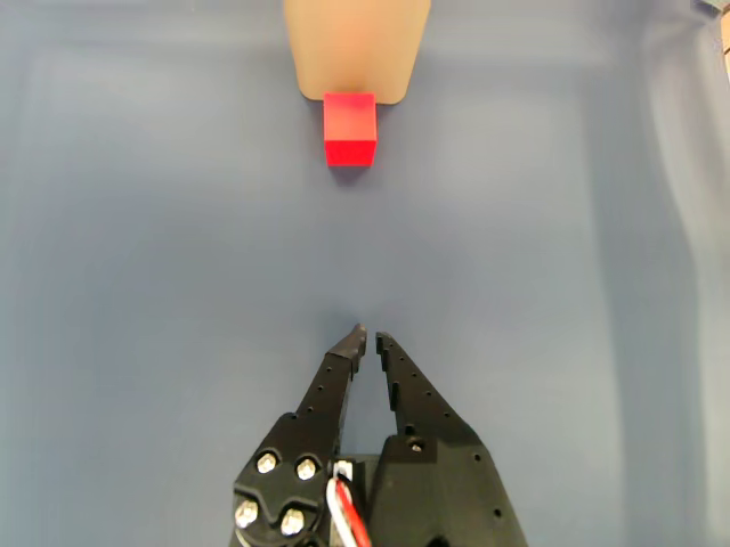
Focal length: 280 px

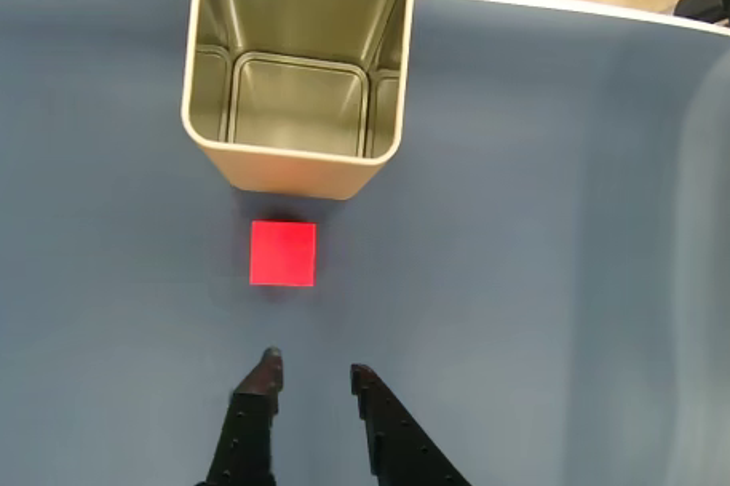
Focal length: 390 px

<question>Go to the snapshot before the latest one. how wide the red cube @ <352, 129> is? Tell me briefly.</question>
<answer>1.2 inches wide.</answer>
